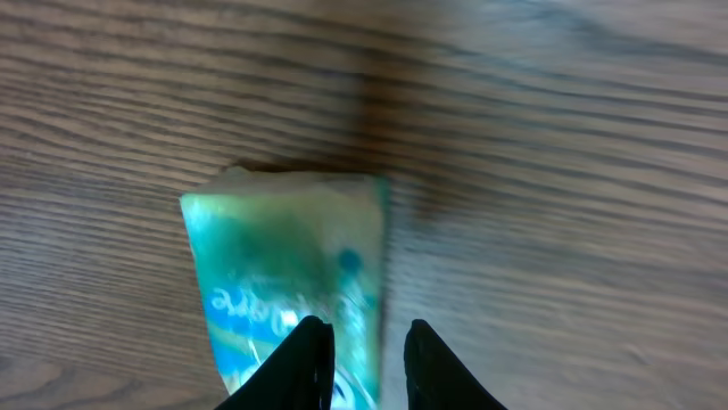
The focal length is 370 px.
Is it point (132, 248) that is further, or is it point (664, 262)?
point (132, 248)

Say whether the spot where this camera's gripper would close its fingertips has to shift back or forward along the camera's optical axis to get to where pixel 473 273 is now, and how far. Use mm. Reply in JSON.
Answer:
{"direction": "forward", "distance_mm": 27}

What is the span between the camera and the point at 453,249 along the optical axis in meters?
0.120

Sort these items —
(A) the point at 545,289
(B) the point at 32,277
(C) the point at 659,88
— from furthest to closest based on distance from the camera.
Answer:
(B) the point at 32,277, (A) the point at 545,289, (C) the point at 659,88

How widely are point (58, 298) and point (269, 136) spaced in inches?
4.60

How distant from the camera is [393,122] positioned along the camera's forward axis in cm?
10.8

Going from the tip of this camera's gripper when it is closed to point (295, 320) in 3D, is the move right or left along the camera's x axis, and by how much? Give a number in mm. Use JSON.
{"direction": "left", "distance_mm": 19}

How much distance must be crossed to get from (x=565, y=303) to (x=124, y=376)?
181 millimetres

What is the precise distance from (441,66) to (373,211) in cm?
4.5

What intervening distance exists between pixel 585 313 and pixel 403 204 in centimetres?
7.2

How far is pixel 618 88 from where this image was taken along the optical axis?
0.098 metres

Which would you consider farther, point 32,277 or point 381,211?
point 32,277

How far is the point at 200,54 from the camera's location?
0.354ft

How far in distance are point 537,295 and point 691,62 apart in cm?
7.7

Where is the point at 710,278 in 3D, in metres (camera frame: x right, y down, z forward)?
(0.107, 0.022, 0.113)

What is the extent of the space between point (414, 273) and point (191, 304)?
3.40 inches

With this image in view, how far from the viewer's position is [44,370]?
0.540 feet

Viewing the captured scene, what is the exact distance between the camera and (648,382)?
0.129 meters

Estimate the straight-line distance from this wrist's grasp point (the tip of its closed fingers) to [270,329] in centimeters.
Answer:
3.0

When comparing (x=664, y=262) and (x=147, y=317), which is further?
(x=147, y=317)

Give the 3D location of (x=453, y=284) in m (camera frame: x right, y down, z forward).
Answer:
(0.030, 0.026, 0.125)

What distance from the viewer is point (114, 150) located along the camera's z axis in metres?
0.122

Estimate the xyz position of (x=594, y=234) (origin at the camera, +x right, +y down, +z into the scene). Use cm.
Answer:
(7.0, 0.9, 11.3)

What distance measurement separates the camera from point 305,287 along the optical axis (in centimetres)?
10.4

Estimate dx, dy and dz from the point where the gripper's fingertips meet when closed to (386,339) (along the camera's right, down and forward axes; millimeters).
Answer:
(9, 16, 40)

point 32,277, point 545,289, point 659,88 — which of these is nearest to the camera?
point 659,88

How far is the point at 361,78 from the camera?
0.105 meters
